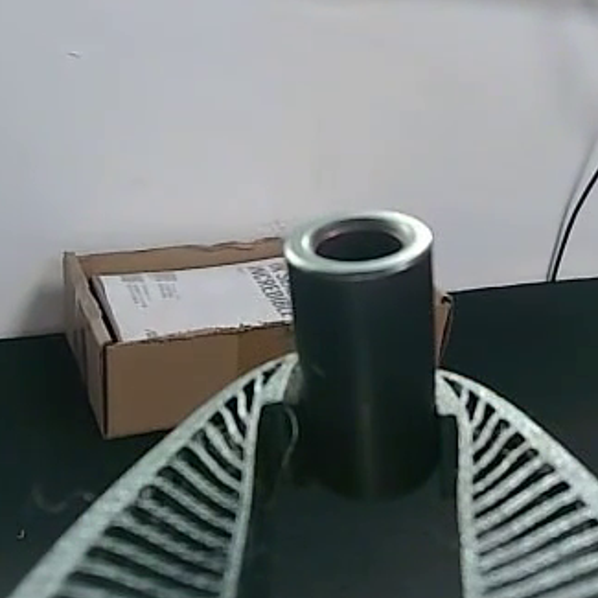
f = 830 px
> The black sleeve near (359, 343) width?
The black sleeve near (359, 343): about 0.020m.
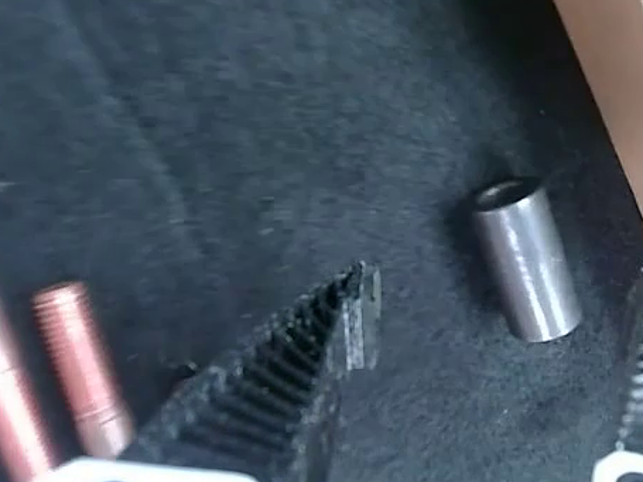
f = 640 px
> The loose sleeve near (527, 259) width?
The loose sleeve near (527, 259): about 0.020m.
